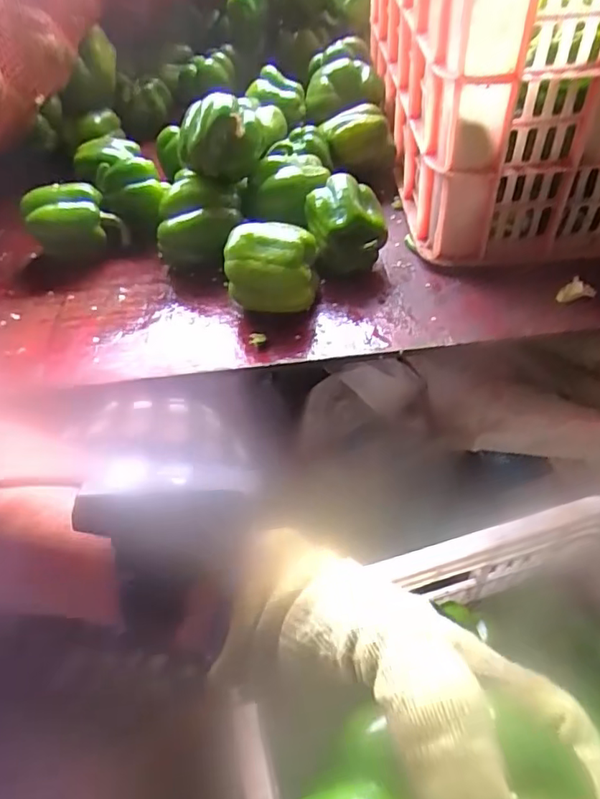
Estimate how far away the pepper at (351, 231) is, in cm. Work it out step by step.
Endpoints: (346, 173), (346, 276)
True size ~ 10.3 cm
Apparent size = 276 - 173 = 103 px
Focal length ~ 570 px
Depth = focal length * true size / apparent size = 570 * 10.3 / 103 = 57.0 cm
